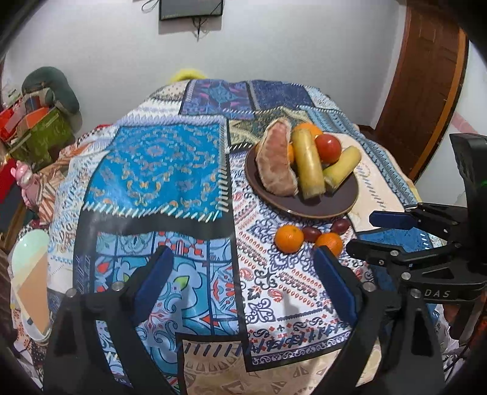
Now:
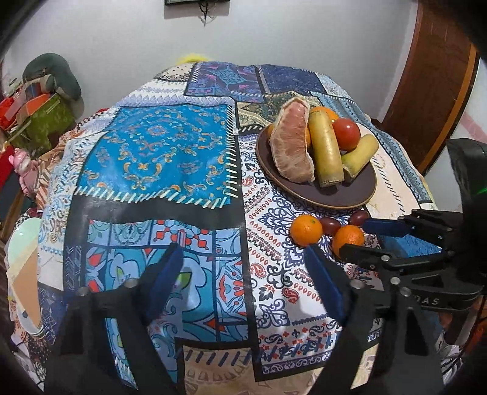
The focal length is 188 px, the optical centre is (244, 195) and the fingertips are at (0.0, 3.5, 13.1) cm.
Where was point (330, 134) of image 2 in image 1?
[312, 150]
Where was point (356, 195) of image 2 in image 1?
[338, 205]
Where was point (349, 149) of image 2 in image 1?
[332, 162]
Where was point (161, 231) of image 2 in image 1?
[162, 241]
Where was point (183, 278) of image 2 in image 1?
[182, 280]
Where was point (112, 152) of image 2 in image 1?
[115, 172]
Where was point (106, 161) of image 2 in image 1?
[111, 180]
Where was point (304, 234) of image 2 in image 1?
[287, 242]
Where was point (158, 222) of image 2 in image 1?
[159, 233]
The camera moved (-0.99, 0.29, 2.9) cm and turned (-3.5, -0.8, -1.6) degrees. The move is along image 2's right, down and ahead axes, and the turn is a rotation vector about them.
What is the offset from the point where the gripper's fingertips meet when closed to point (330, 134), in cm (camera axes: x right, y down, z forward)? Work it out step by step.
In image 1: (312, 150)
Lens distortion: too large to triangulate
Depth by eye: about 21.6 cm
Right of the camera: about 11.2 cm
Down from the camera: about -8.0 cm
From the fingertips = (right, down, depth) - fingertips = (11.2, -8.0, 21.6) - (0.0, 3.5, 13.1) = (11.2, -11.5, 8.5) cm
Between the fingers? no
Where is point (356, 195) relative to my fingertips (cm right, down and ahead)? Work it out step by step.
In image 1: (338, 205)
Lens distortion: too large to triangulate
Depth by eye: about 22.2 cm
Right of the camera: about 15.2 cm
Down from the camera: about 0.0 cm
From the fingertips = (right, down, depth) - fingertips = (15.2, 0.0, 22.2) - (0.0, 3.5, 13.1) = (15.2, -3.5, 9.1) cm
Between the fingers? no
